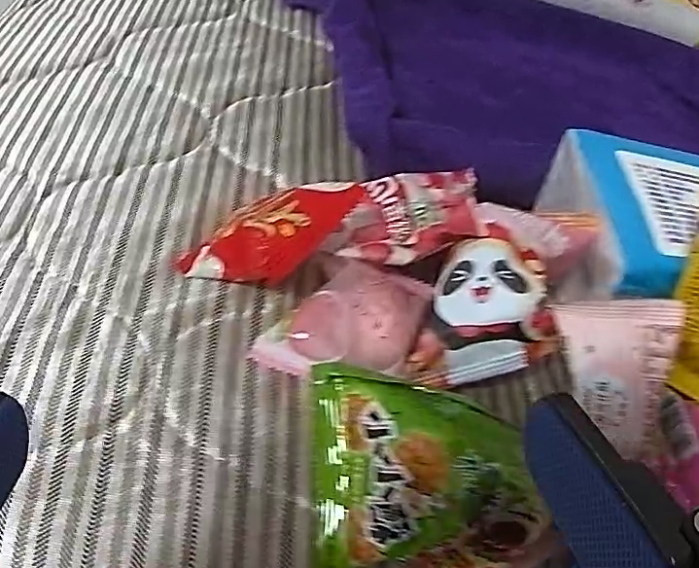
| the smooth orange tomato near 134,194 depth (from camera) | no smooth orange tomato in view |
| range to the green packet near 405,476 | 16.9 centimetres |
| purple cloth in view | yes |
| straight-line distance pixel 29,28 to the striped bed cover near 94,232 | 20.7 centimetres |
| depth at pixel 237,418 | 21.0 centimetres |
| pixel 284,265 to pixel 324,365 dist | 3.8 centimetres |
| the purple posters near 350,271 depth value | no purple posters in view |
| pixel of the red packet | 269,232 |
